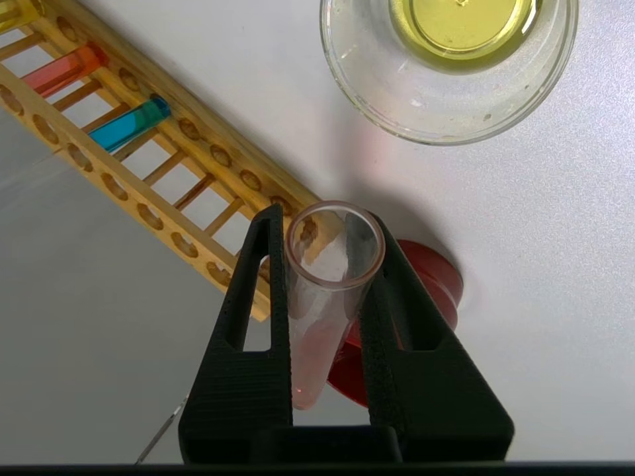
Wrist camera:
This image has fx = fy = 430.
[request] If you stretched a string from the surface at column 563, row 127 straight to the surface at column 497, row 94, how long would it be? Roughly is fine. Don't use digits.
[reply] thirty-one millimetres
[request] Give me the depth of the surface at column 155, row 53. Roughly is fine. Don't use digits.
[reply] two hundred eighty-three millimetres
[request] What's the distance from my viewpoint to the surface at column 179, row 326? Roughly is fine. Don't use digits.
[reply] four hundred thirty-five millimetres
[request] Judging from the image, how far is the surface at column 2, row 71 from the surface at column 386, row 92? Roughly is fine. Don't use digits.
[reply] two hundred thirty millimetres
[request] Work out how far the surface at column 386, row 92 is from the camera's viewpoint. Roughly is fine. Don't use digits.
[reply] two hundred two millimetres
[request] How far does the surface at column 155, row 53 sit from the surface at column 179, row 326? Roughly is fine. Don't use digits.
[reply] two hundred sixty-nine millimetres
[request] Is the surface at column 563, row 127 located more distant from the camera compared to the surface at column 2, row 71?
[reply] no
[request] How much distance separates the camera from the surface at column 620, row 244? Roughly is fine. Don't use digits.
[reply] two hundred seventeen millimetres
